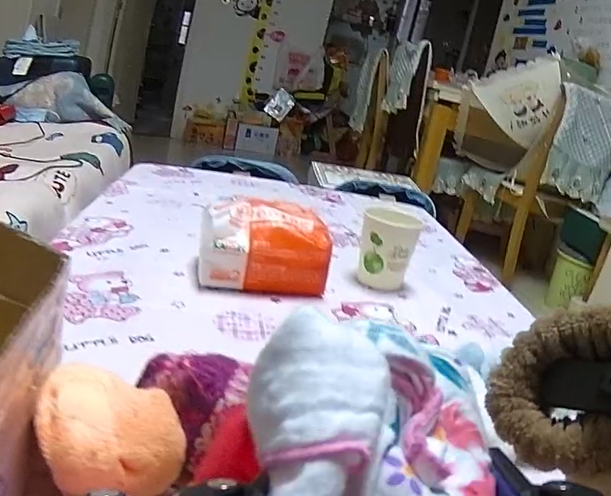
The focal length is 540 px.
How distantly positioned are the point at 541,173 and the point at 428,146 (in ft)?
1.52

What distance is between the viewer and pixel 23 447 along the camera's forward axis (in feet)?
0.65

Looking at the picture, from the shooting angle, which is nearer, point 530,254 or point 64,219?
point 64,219

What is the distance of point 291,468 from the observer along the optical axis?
0.10 metres

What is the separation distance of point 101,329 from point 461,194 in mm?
1939

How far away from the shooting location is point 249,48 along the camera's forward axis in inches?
149.82

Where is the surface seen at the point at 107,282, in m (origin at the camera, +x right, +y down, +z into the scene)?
(-0.173, 0.025, 0.447)

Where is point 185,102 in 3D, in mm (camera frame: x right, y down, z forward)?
(-908, -1087, 3853)

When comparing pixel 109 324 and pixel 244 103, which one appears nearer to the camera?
pixel 109 324

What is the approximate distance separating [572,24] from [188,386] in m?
2.72

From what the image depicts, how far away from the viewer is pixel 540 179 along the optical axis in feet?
5.85

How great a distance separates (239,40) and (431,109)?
2236 mm

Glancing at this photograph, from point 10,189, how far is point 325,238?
74.7cm

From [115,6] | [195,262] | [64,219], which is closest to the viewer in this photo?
[195,262]

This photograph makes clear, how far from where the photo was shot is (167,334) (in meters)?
0.38

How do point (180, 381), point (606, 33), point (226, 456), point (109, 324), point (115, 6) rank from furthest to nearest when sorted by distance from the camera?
point (115, 6)
point (606, 33)
point (109, 324)
point (180, 381)
point (226, 456)

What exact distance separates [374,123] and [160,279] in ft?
7.09

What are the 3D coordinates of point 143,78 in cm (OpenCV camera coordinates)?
(-139.8, -145.9, 431.6)

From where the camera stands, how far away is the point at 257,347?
0.39 meters

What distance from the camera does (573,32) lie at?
227.1 cm

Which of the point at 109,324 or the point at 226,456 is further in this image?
the point at 109,324

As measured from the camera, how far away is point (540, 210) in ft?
6.14

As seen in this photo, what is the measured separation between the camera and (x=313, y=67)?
12.826ft
